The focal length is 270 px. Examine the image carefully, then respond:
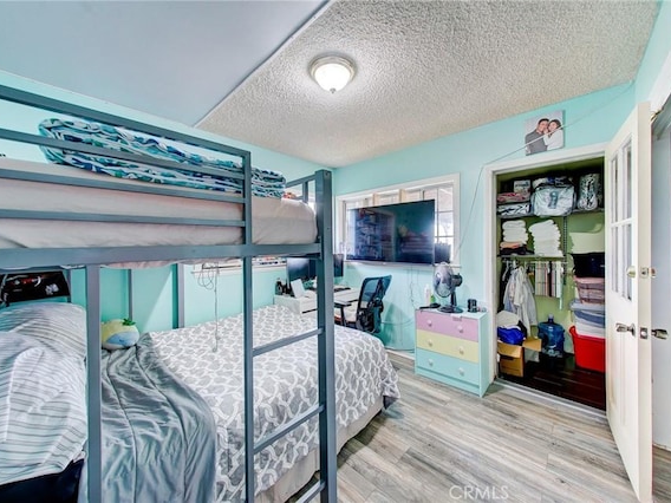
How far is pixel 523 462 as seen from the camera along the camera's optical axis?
1.58m

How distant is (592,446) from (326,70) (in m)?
3.03

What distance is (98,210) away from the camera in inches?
29.1

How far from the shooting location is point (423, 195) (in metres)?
3.21

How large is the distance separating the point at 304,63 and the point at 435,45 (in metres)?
0.84

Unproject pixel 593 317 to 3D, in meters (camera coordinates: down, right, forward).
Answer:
(0.63, 2.49, 2.44)

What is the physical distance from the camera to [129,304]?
94.7 inches

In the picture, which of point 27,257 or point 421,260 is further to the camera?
point 421,260

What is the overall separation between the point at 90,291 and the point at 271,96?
78.3 inches

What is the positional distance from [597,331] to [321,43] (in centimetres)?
339

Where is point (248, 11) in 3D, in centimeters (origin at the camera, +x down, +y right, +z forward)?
(-125, -45, 140)

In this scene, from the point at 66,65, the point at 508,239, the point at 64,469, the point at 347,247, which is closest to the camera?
the point at 64,469

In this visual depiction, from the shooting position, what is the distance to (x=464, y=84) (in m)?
1.96

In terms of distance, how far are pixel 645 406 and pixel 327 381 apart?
5.21 ft

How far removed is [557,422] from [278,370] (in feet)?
6.89

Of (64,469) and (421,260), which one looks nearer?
(64,469)

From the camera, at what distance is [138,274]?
8.06 feet

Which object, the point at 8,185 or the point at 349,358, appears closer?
the point at 8,185

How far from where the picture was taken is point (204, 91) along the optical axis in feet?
7.00

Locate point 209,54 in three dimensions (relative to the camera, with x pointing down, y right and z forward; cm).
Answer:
(-125, -79, 172)

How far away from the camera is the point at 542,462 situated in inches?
61.8

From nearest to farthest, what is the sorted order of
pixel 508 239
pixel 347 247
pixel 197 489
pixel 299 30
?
pixel 197 489, pixel 299 30, pixel 508 239, pixel 347 247

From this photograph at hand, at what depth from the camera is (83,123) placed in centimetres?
75
